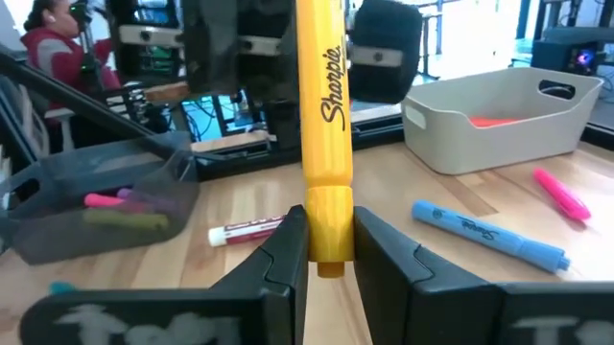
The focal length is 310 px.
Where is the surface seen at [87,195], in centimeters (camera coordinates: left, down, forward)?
(29.0, 3.4, 41.5)

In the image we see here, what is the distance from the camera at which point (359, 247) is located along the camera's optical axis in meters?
0.093

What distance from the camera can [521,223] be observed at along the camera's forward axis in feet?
0.912

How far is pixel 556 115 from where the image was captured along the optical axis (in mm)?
339

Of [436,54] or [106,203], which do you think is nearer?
[106,203]

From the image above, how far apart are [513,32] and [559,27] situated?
118.3 centimetres

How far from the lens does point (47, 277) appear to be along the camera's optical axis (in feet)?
1.027

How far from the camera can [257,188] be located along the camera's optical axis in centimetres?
41.8

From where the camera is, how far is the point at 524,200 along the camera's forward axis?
0.306 metres

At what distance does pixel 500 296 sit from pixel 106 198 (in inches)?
17.96

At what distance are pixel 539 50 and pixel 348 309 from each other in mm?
3556

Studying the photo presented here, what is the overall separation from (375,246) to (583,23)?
4167mm

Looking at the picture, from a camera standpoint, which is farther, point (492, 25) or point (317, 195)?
point (492, 25)

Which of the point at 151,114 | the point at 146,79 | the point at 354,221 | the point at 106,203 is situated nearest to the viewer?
the point at 354,221

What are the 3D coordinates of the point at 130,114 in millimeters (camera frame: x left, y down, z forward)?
(810, -258, 1449)

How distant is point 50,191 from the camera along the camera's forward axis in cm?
40.2

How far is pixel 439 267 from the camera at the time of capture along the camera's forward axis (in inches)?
2.59

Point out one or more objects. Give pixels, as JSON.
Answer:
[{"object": "person", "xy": [58, 38]}]
